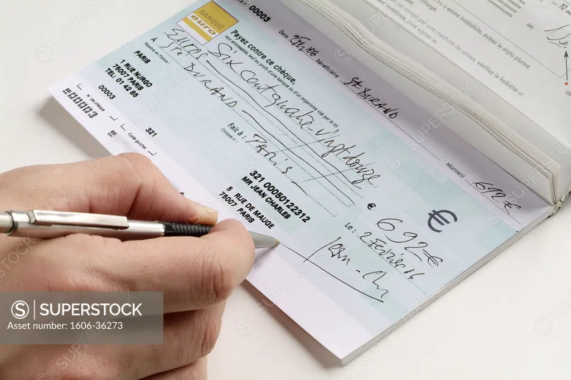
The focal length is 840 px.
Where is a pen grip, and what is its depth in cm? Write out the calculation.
Pixel: (185, 230)
Endpoints: (164, 229), (209, 231)
Size in the image = sqrt((209 - 164)^2 + (231 - 229)^2) = 45 px
Physical size ≈ 1.9 cm
Depth = focal length * physical size / size in the image = 840 * 1.9 / 45 = 35.5 cm
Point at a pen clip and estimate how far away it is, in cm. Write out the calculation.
Pixel: (76, 219)
Endpoints: (28, 215), (127, 222)
Size in the image = sqrt((127 - 28)^2 + (222 - 215)^2) = 99 px
Physical size ≈ 3.8 cm
Depth = focal length * physical size / size in the image = 840 * 3.8 / 99 = 32.2 cm
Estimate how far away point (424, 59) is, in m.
0.442
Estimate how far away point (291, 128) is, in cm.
45.2
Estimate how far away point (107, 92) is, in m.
0.464
